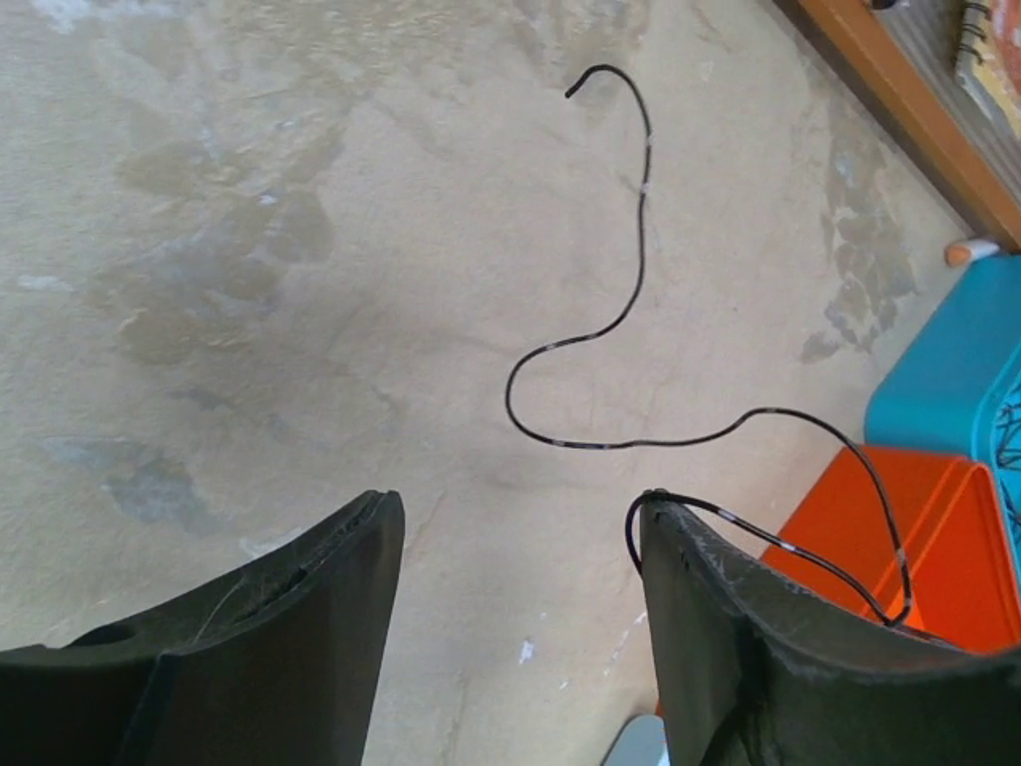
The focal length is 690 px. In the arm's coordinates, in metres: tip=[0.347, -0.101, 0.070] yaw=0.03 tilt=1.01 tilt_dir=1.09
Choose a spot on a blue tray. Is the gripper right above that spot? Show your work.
Blue tray: at (1020, 311)
Spot straight below the gripper: (398, 477)
Error right in the image ~ 0.333 m
Error up in the image ~ 0.068 m
Image right, in the arm's axes = (cos(yaw), sin(yaw)) = (cos(0.03), sin(0.03)) = (1.000, 0.030)
Image up, in the arm's axes = (-sin(yaw), cos(yaw)) = (-0.030, 1.000)
Move = error right * image right + error up * image up = 0.333 * (1.000, 0.030) + 0.068 * (-0.030, 1.000) = (0.331, 0.078) m
Target = tip + move = (0.347, -0.101) + (0.331, 0.078) = (0.678, -0.023) m
Distance to move = sqrt(0.331**2 + 0.078**2) = 0.340 m
Lined up (within 0.02 m)? 0.340 >= 0.02, so no
